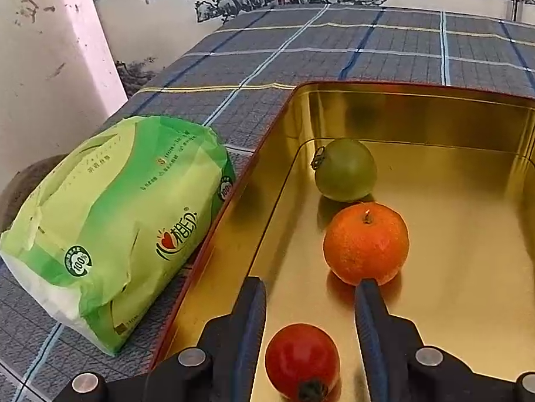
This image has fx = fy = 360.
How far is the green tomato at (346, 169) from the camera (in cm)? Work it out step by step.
Real size ≈ 3.7 cm
Edges: (314, 179), (375, 161)
Size in pixels = sqrt((375 - 314)^2 + (179 - 161)^2) = 64 px
Distance from the camera = focal length * real size / size in pixels = 360 * 3.7 / 64 = 20.8 cm
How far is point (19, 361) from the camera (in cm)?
14.8
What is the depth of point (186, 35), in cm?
76.0
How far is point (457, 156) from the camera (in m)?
0.243
